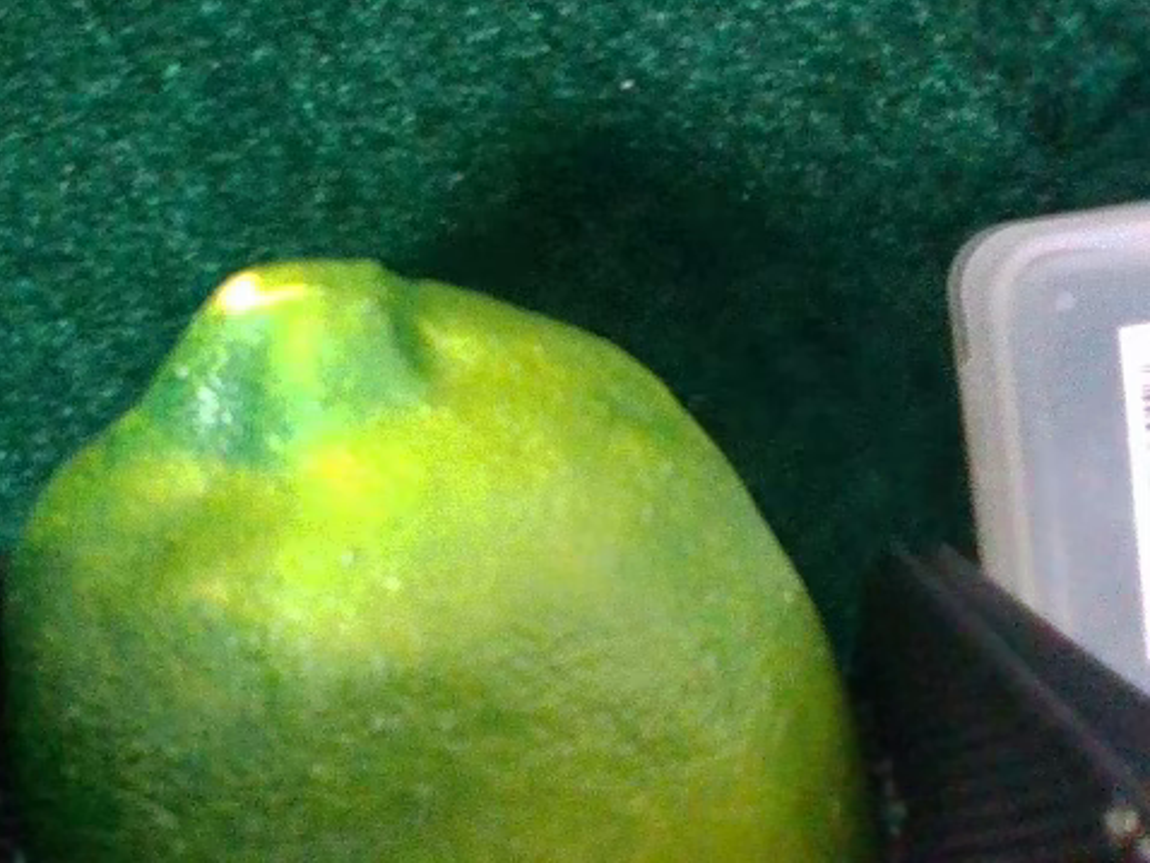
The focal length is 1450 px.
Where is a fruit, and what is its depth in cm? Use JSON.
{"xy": [405, 585], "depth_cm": 8.8}
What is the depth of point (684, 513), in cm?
9.8
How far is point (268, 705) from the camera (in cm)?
8.6
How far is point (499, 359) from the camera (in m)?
0.100
